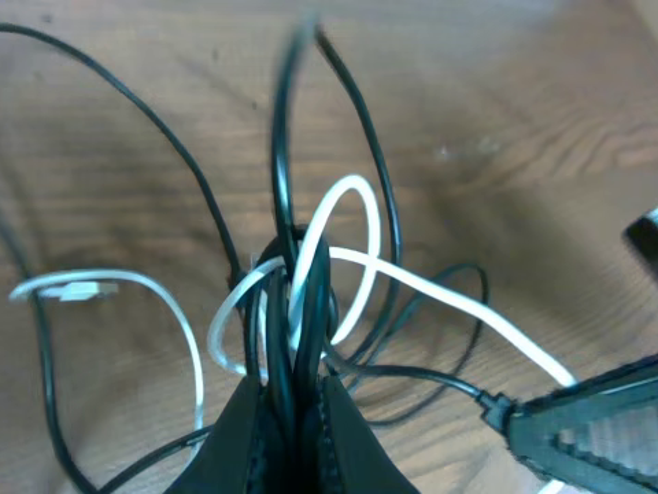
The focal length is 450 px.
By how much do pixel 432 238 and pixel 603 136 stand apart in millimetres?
320

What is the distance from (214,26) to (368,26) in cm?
15.4

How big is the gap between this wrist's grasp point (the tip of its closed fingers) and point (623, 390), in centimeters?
13.6

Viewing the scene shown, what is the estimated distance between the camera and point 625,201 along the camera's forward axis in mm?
508

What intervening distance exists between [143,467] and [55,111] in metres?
0.212

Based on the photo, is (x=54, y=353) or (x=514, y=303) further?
(x=514, y=303)

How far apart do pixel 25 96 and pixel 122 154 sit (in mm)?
65

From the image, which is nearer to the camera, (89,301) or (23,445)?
(23,445)

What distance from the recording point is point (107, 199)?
10.04 inches

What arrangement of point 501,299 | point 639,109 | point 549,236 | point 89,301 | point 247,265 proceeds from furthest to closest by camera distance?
point 639,109 > point 549,236 > point 501,299 > point 247,265 > point 89,301

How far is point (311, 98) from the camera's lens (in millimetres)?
356

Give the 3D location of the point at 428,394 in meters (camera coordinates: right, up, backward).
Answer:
(0.067, -0.100, -0.307)

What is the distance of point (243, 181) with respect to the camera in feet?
0.987

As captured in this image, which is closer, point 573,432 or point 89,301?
point 573,432

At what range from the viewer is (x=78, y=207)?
0.246m

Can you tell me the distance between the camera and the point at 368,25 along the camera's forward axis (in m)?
0.421

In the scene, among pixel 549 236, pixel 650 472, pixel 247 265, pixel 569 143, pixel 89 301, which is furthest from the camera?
pixel 569 143

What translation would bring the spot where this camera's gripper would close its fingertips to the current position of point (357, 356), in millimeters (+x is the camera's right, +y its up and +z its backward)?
(26, -37, -197)

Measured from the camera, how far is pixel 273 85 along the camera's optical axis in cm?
34.2

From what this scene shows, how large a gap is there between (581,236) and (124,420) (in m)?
0.429

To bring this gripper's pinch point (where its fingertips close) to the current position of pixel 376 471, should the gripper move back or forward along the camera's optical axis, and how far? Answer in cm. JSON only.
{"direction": "back", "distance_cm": 3.4}

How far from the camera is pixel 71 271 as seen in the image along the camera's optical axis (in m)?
0.233

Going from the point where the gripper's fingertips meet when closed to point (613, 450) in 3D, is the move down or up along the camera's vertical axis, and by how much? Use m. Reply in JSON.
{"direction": "down", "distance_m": 0.039}

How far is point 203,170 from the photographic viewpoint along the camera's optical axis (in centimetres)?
29.0

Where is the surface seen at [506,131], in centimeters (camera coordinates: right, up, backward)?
(17.6, 11.6, -45.7)

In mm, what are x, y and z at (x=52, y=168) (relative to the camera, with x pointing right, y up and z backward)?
(-162, 46, -247)

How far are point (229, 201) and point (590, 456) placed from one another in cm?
22.9
